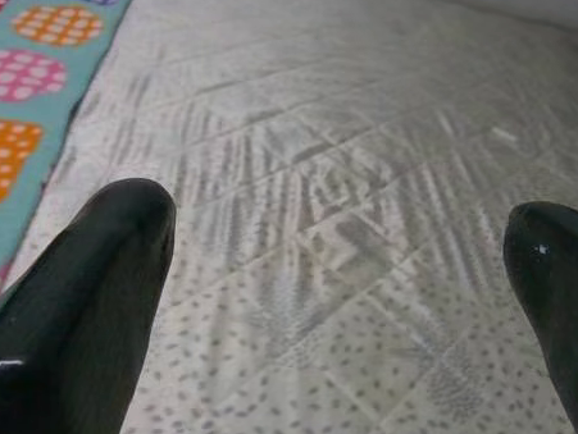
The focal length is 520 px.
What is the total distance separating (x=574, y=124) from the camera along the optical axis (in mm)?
941

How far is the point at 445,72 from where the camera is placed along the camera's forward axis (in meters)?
0.969

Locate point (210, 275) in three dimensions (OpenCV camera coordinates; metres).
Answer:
(-0.073, 0.055, 0.501)

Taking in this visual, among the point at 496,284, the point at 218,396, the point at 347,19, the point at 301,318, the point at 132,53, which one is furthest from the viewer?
the point at 347,19

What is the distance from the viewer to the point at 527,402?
476mm

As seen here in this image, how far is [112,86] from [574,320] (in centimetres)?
69.3

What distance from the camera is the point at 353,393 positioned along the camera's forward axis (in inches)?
17.57

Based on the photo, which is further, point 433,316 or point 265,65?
point 265,65

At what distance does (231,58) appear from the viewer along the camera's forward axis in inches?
32.01

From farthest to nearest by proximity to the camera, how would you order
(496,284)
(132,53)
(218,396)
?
(132,53) → (496,284) → (218,396)

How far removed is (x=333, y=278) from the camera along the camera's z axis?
0.533 meters

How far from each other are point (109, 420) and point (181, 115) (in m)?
0.626

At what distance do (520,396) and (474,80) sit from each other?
669 mm

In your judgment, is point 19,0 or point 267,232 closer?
point 267,232

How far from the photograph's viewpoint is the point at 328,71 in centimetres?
86.1

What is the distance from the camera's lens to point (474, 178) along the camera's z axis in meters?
0.728

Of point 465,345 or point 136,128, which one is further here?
point 136,128

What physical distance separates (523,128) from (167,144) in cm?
60.4

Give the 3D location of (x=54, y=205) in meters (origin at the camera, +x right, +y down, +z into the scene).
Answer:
(-0.229, -0.012, 0.522)

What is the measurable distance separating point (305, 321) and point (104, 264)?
1.398 ft

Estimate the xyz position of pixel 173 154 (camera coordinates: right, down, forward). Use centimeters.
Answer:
(-13.4, -7.3, 61.6)

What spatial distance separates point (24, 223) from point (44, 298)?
18.91 inches

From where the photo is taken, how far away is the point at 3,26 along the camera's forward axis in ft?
2.375
